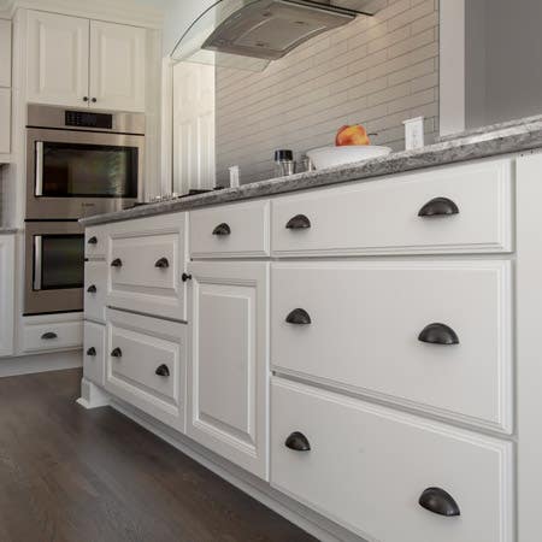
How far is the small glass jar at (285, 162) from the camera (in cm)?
240.4
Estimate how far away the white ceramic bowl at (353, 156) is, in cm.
168.9
